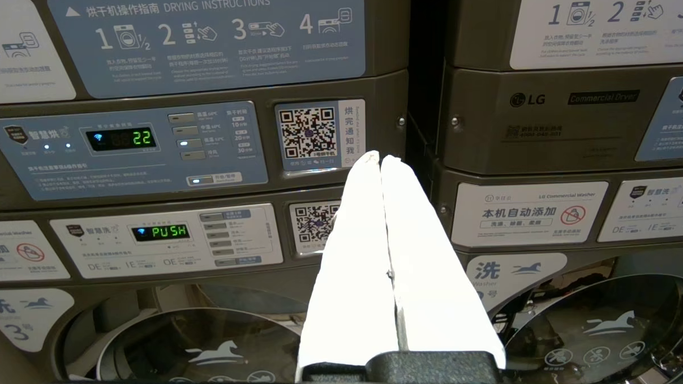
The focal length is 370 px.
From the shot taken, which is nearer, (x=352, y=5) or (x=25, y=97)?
(x=352, y=5)

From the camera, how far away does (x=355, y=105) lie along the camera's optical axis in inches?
16.39

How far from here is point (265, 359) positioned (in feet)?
2.264

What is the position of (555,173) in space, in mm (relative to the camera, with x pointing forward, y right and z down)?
(469, 271, -24)

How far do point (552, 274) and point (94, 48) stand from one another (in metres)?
0.654

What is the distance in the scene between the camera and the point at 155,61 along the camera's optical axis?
0.371 metres

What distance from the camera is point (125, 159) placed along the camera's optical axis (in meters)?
0.429

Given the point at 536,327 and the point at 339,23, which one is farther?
the point at 536,327

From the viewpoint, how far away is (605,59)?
38.8cm

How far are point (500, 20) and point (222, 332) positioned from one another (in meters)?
0.614

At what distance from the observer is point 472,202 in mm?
497

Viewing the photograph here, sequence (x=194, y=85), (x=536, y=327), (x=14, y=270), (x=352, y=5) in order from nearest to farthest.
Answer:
1. (x=352, y=5)
2. (x=194, y=85)
3. (x=14, y=270)
4. (x=536, y=327)

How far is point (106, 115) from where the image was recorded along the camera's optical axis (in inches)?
15.71

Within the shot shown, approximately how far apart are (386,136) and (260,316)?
367mm

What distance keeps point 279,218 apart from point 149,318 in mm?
317

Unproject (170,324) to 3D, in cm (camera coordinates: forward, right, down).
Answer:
(63.2, -28.7, 22.3)

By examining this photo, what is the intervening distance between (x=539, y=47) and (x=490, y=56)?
0.156ft

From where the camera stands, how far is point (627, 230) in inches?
20.68

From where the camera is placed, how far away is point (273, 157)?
0.441 meters

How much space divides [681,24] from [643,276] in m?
0.424

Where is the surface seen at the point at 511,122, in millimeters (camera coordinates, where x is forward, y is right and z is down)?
(428, 195, -80)

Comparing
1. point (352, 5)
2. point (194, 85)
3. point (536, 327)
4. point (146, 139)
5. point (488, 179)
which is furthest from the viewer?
point (536, 327)

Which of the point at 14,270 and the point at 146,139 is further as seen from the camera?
the point at 14,270
